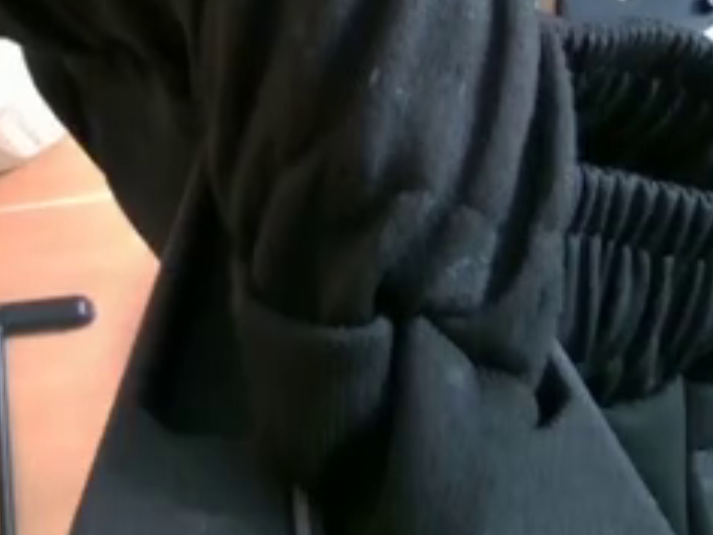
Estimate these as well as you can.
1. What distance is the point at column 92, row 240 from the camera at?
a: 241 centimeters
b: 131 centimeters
b
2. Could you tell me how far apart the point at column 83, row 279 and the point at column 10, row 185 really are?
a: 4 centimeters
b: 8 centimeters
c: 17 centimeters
c
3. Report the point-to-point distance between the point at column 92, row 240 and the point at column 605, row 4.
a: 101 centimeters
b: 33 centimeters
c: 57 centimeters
a
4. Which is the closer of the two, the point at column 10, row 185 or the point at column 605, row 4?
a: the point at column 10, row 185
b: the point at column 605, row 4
b
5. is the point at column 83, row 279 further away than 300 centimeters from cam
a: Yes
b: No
b
